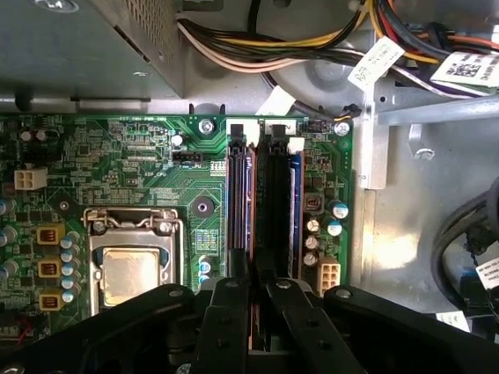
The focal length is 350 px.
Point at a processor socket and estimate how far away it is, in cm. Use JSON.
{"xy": [130, 268], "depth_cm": 18.6}
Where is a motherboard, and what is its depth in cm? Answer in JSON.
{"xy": [74, 213], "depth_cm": 18.8}
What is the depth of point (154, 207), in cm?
18.8
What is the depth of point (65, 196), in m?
0.187
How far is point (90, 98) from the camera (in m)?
0.184
